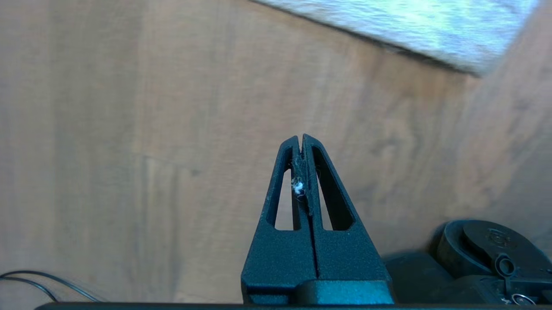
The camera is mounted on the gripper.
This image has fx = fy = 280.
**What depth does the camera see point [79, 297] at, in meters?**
0.618 m.

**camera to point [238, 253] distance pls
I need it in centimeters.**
55.3 cm.

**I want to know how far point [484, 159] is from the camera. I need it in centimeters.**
45.0 cm.

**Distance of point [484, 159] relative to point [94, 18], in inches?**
24.9 in.

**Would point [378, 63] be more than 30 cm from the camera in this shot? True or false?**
True.

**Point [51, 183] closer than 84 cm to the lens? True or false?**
True.

